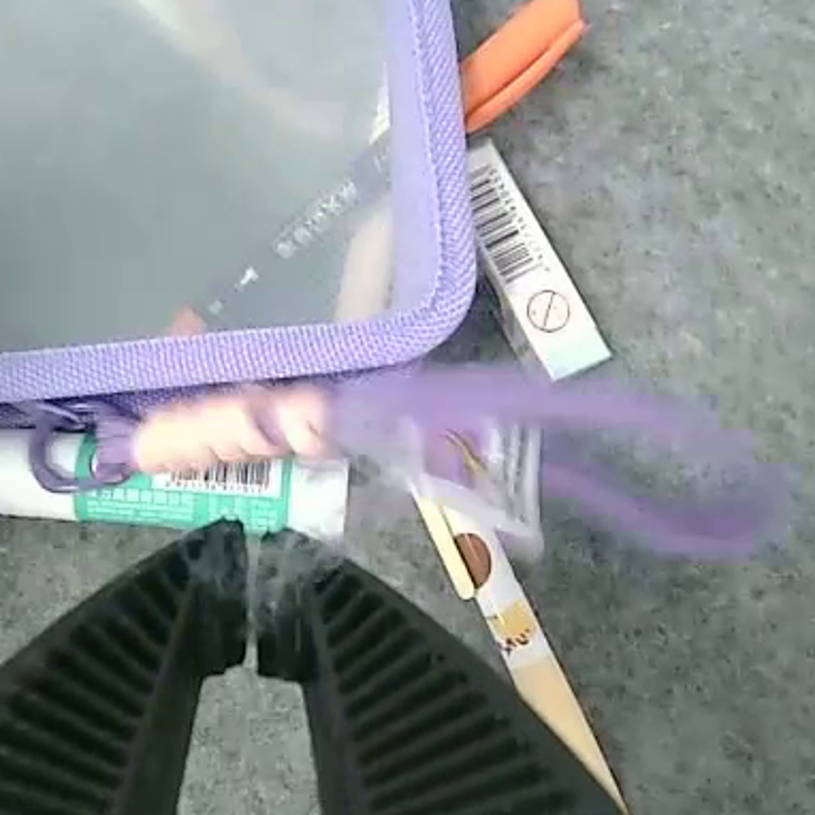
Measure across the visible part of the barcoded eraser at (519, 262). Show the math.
Physical span: about 1.6 cm
Edge pixels: (489, 278), (550, 247)
Apparent span = sqrt((550 - 489)^2 + (278 - 247)^2) = 68 px
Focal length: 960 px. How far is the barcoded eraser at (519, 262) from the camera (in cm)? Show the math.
Depth = focal length * physical span / apparent span = 960 * 1.6 / 68 = 22.6 cm
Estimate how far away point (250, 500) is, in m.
0.21
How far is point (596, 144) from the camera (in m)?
0.26
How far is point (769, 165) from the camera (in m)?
0.26
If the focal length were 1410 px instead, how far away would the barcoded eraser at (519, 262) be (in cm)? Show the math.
Depth = focal length * physical span / apparent span = 1410 * 1.6 / 68 = 33.2 cm
